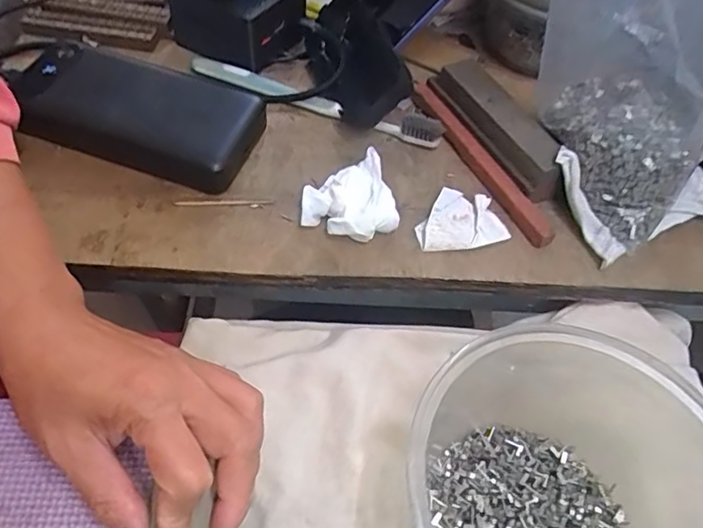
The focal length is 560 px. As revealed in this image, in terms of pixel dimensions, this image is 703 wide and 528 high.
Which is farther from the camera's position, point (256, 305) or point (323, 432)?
point (256, 305)

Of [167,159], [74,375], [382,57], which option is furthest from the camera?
[382,57]

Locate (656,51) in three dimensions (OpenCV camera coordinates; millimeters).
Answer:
(151, -105, 285)

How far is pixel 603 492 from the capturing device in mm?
280

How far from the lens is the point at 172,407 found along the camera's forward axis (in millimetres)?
227

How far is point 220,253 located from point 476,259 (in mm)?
148

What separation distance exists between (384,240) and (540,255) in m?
0.093

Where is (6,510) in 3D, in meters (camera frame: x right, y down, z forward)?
(-0.159, 0.114, 0.251)

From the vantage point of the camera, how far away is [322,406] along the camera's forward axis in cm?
29.0

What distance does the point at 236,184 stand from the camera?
344 millimetres

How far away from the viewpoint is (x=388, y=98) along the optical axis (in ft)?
1.184

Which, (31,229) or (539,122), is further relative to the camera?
(539,122)

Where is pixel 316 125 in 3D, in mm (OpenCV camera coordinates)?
(-24, -96, 385)

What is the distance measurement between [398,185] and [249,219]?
96mm

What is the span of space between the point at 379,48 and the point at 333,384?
0.721ft

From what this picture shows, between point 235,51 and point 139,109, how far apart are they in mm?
84

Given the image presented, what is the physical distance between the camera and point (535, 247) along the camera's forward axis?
0.339 meters

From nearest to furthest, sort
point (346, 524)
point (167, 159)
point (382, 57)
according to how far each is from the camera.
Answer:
point (346, 524)
point (167, 159)
point (382, 57)

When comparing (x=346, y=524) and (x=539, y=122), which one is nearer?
(x=346, y=524)

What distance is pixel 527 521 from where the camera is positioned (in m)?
0.267

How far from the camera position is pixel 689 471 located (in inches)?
11.45

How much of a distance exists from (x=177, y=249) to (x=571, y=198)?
234mm

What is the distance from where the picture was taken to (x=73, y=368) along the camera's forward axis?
226 mm
